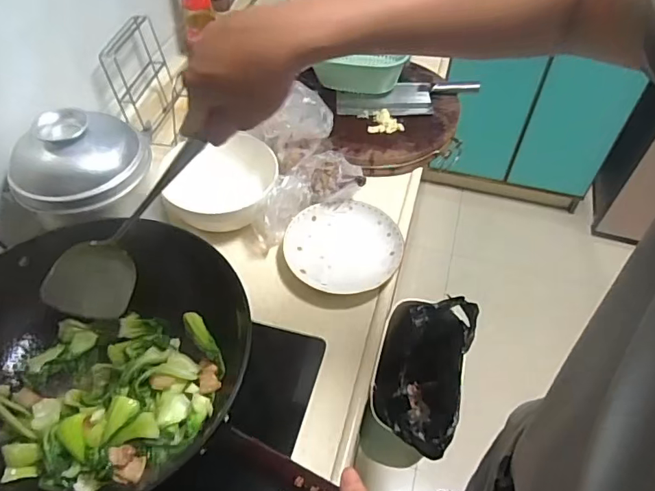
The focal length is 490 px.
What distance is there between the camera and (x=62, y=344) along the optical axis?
2.210ft

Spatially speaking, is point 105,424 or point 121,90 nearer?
point 105,424

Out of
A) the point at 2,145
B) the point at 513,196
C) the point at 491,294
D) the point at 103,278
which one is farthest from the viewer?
the point at 513,196

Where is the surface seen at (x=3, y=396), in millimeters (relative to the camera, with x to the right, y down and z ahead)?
(-385, 180, 602)

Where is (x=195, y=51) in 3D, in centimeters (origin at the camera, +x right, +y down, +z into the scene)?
(-10.5, -15.4, 39.6)

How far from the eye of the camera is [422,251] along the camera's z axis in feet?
6.474

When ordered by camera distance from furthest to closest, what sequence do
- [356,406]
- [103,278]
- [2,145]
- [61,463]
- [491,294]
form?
1. [491,294]
2. [2,145]
3. [356,406]
4. [103,278]
5. [61,463]

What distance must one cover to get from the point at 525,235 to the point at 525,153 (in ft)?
1.097

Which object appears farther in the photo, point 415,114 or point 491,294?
point 491,294

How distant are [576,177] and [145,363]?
6.276 feet

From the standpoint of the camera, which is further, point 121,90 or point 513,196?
point 513,196

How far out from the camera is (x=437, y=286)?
1.868 meters

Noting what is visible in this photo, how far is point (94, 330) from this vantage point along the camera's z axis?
68.0 cm

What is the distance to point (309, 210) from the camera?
890mm

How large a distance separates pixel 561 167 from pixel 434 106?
46.25 inches

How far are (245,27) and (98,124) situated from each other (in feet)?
1.563

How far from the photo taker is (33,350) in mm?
657

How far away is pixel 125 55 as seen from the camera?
3.378 ft

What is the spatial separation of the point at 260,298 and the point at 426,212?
140.9 centimetres

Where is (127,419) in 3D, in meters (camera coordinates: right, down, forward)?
(-0.218, 0.190, 0.546)

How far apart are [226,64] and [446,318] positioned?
0.699 meters

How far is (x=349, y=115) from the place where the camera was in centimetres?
104.4

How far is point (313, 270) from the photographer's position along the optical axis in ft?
2.733
